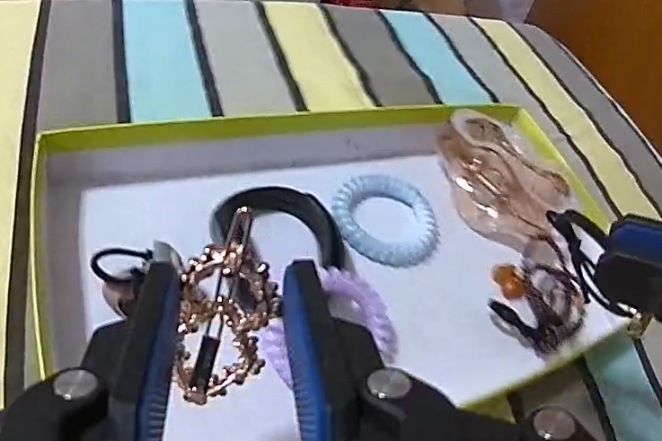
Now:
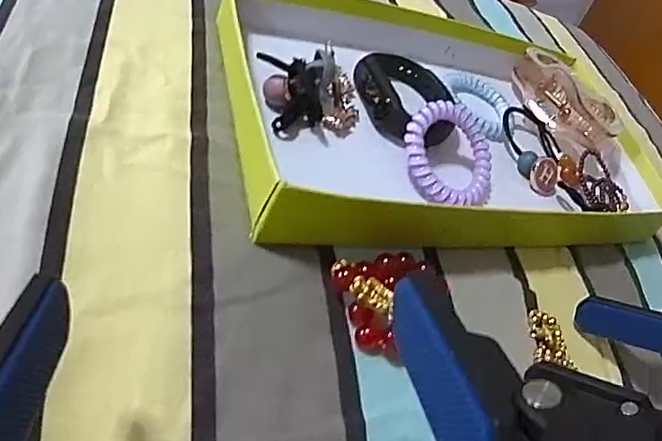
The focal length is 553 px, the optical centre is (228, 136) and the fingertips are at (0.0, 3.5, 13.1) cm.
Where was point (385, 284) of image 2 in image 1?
out of view
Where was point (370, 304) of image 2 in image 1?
out of view
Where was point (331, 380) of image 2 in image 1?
out of view
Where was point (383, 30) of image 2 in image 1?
[256, 143]
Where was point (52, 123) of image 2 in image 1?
out of view
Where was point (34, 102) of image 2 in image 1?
out of view
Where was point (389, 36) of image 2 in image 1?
[266, 147]
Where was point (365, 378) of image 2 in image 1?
out of view
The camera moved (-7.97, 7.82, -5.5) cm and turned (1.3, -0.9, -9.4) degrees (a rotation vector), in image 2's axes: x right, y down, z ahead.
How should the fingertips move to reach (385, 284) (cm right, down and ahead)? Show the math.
In image 1: out of view, so can't triangulate
Depth ~ 20.1 cm
Right of the camera ~ 6.0 cm
Down from the camera ~ 5.7 cm
Offset = (right, down, depth) - fingertips = (6.0, 5.7, 20.1) - (0.0, 3.5, 13.1) = (6.0, 2.2, 7.0) cm
Would closing now pinch that exact spot? no
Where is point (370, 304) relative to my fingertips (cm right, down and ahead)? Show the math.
In image 1: out of view, so can't triangulate
Depth ~ 18.4 cm
Right of the camera ~ 5.0 cm
Down from the camera ~ 5.9 cm
Offset = (right, down, depth) - fingertips = (5.0, 5.9, 18.4) - (0.0, 3.5, 13.1) = (5.0, 2.4, 5.3) cm
Would closing now pinch that exact spot? no
